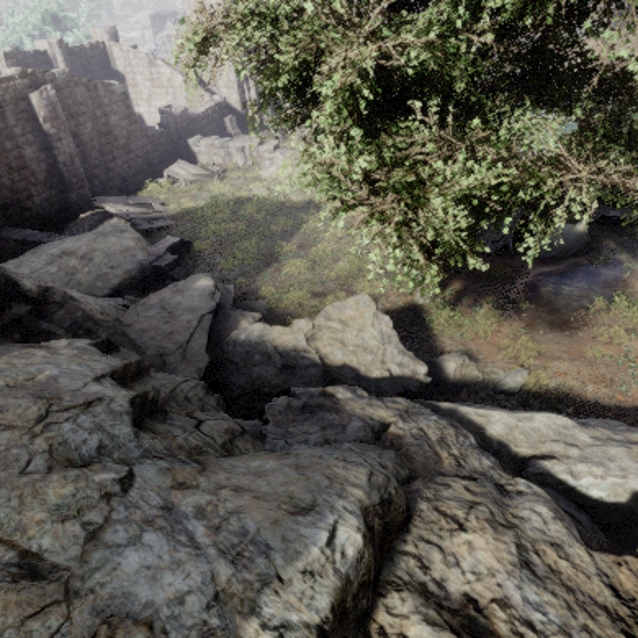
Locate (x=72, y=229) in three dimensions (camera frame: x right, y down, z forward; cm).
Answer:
(-1212, -443, 2635)

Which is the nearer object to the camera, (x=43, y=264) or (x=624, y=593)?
(x=624, y=593)

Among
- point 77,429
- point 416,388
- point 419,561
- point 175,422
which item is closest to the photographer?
point 419,561

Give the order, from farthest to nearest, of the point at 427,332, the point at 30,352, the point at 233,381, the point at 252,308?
the point at 252,308 → the point at 427,332 → the point at 233,381 → the point at 30,352

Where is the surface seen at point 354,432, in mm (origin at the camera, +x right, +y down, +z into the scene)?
(519, 1628, 7533)

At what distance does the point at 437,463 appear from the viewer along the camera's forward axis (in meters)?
6.89

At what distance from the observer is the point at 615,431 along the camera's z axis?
8600 mm

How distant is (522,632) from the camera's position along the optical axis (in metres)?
4.56

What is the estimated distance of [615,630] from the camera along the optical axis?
16.0ft

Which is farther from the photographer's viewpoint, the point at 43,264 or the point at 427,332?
the point at 43,264

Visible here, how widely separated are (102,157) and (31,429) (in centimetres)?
2820

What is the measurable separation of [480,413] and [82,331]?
8.40 metres

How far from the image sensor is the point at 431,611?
459 centimetres

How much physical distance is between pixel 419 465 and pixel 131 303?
13.7 metres

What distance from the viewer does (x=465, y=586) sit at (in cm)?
499

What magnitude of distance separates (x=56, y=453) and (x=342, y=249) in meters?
16.5

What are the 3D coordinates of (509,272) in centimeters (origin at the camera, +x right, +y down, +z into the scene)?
(649, -159, 1746)

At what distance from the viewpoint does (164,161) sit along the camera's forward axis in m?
34.4

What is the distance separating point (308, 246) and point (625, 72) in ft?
43.4

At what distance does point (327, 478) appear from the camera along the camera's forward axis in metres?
5.20

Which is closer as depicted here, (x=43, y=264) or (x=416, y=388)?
(x=416, y=388)

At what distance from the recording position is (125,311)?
16406 mm

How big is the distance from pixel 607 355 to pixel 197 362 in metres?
10.4
